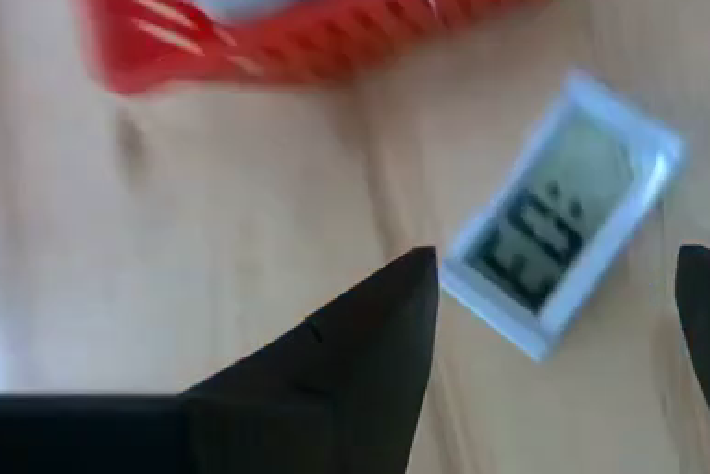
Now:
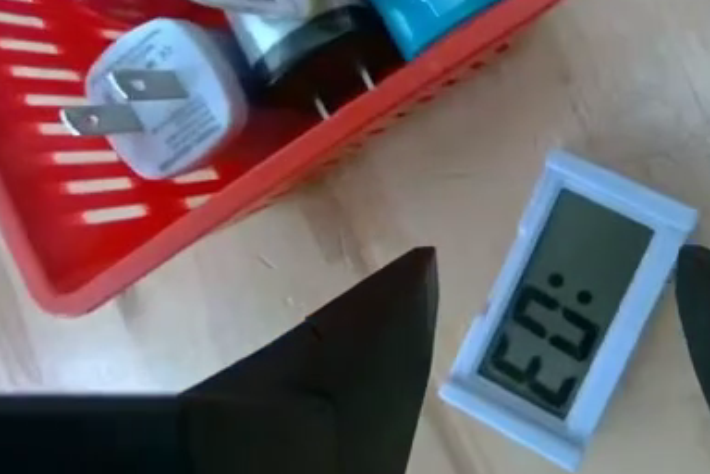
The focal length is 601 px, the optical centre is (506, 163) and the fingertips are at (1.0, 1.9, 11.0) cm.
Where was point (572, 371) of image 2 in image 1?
[552, 273]
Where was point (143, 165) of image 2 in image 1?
[207, 0]
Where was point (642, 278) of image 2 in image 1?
[629, 199]
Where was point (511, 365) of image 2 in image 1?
[498, 261]
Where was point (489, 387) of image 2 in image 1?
[475, 276]
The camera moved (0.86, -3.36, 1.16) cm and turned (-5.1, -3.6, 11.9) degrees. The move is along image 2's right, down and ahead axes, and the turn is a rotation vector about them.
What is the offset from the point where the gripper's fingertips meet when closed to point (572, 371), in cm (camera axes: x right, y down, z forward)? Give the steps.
Match in image 1: (552, 273)
Lens distortion: small
With the camera's turn undone = (552, 273) rotated by (5.1, 3.6, -11.9) degrees = (605, 204)
Shift in y = 204 − 371 = -167 px
Pixels from centre = 204 − 163 = 41 px
Depth = (focal length × move down − pixels from centre × move ahead) ÷ shift = (601 × (-3.36) − 41 × 1.16) ÷ (-167) = (-2019.36 − 47.56) ÷ (-167) = -2066.92 ÷ (-167) = 12.4 cm
Right of the camera = (x − centre x) × depth ÷ focal length = (572 − 506) × 12.4 ÷ 601 = 1.4 cm
Down from the camera = (y − centre y) × depth ÷ focal length = (371 − 163) × 12.4 ÷ 601 = 4.3 cm
Offset = (right, down, depth) − fingertips = (1.4, 4.3, 12.4) − (1.0, 1.9, 11.0) = (0.4, 2.4, 1.4) cm
Would closing now pinch that exact spot? no
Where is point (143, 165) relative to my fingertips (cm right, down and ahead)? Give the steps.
Match in image 1: (207, 0)
Lens distortion: small
With the camera's turn undone = (207, 0) rotated by (5.1, 3.6, -11.9) degrees = (214, 9)
Shift in y = 9 − 165 = -156 px
Pixels from centre = 9 − 163 = -154 px
Depth = (focal length × move down − pixels from centre × move ahead) ÷ shift = (601 × (-3.36) − (-154) × 1.16) ÷ (-156) = (-2019.36 − (-178.64)) ÷ (-156) = -1840.72 ÷ (-156) = 11.8 cm
Right of the camera = (x − centre x) × depth ÷ focal length = (143 − 506) × 11.8 ÷ 601 = -7.1 cm
Down from the camera = (y − centre y) × depth ÷ focal length = (165 − 163) × 11.8 ÷ 601 = 0.0 cm
Offset = (right, down, depth) − fingertips = (-7.1, 0.0, 11.8) − (1.0, 1.9, 11.0) = (-8.1, -1.9, 0.8) cm
Would closing now pinch that exact spot? no
